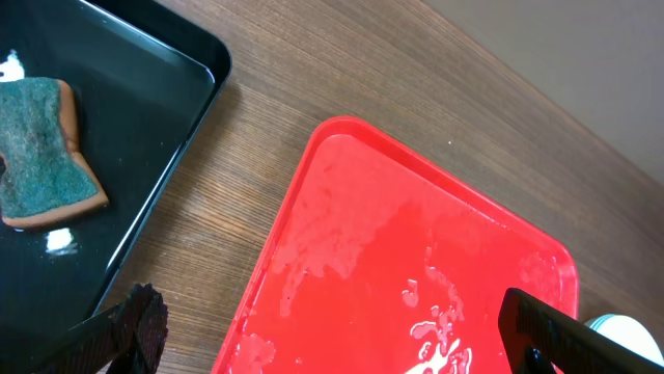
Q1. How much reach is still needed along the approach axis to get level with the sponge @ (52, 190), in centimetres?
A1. 12 centimetres.

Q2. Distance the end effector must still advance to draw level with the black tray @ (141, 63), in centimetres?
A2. 22 centimetres.

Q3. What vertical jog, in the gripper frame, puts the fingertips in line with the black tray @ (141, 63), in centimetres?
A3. Up 4 centimetres.

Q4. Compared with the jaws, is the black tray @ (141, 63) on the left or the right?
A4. Left.

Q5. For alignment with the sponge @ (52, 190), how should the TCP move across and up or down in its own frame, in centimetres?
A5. Left 18 centimetres; down 2 centimetres.

